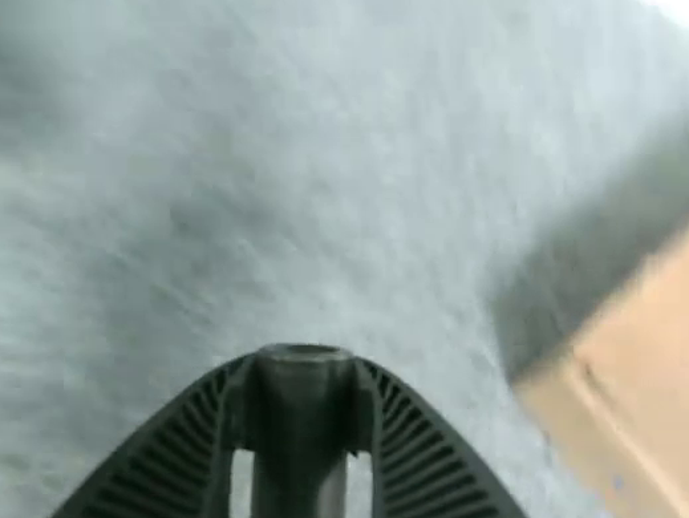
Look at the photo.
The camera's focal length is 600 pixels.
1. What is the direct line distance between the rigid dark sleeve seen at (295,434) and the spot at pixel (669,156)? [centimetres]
Around 25.1 centimetres, point to point.
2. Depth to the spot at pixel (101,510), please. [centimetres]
Close to 8.1 centimetres.
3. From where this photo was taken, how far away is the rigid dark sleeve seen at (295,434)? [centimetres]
Roughly 11.4 centimetres from the viewpoint.
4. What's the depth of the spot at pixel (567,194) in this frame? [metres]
The spot at pixel (567,194) sits about 0.276 metres away.
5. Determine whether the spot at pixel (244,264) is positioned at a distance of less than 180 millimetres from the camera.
No.
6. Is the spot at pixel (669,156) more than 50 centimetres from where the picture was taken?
No.
